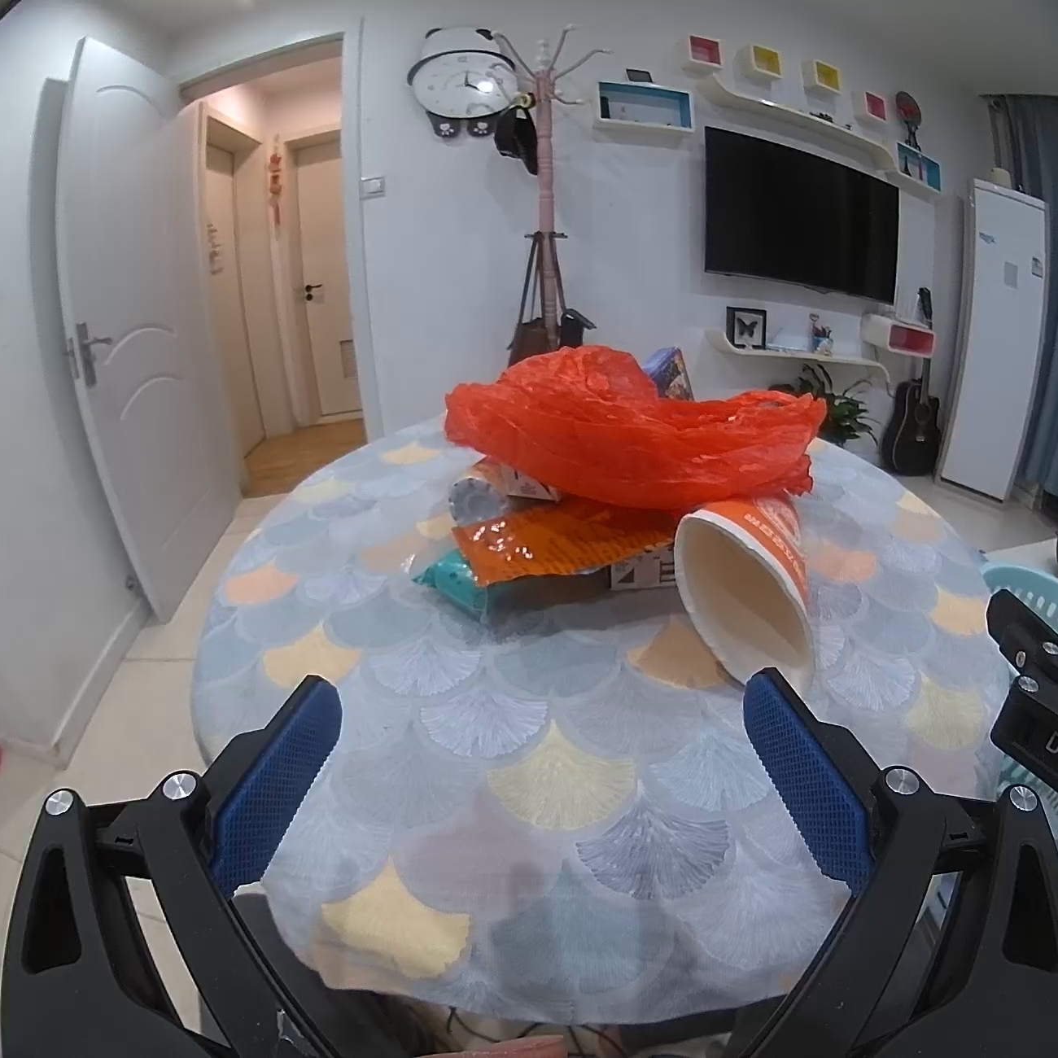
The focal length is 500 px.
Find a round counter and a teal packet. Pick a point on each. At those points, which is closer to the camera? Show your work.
Round counter: pixel (544, 781), depth ≈ 20.2 cm
Teal packet: pixel (455, 578), depth ≈ 28.9 cm
Compare the depths: 20.2 < 28.9
Answer: round counter
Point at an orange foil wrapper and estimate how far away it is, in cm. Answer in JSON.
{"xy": [552, 549], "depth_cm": 26.5}
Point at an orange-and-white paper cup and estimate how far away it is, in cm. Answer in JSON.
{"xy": [748, 587], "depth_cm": 22.0}
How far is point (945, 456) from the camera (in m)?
2.074
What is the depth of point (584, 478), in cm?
24.5
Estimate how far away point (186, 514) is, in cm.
159.4
